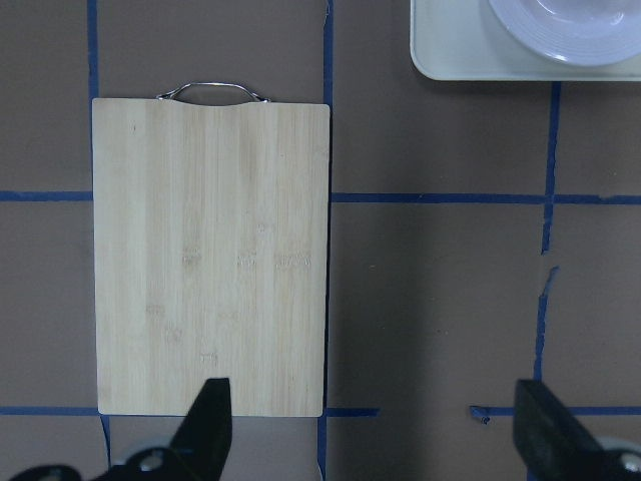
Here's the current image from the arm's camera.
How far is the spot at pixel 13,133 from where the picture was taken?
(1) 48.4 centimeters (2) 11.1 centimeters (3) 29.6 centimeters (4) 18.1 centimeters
1
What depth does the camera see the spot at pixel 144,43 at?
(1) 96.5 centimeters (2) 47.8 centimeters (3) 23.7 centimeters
2
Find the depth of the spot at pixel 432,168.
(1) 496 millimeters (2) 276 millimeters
1
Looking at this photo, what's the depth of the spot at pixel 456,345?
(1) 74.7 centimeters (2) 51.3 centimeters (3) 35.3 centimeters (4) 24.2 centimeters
2
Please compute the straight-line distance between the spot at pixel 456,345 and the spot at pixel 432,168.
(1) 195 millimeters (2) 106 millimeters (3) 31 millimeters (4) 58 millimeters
1
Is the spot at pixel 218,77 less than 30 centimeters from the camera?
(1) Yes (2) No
2
